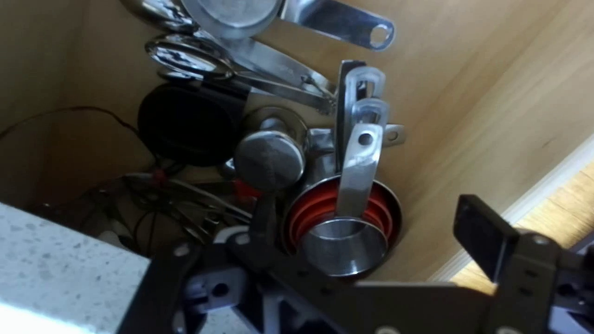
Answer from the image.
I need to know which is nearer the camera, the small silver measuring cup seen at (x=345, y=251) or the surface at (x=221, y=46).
the surface at (x=221, y=46)

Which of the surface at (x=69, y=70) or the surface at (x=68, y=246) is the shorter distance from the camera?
the surface at (x=68, y=246)

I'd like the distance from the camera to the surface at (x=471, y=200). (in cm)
14.8 centimetres

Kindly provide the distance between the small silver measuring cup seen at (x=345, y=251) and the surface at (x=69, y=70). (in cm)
21.2 centimetres

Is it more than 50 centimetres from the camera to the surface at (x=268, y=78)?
no

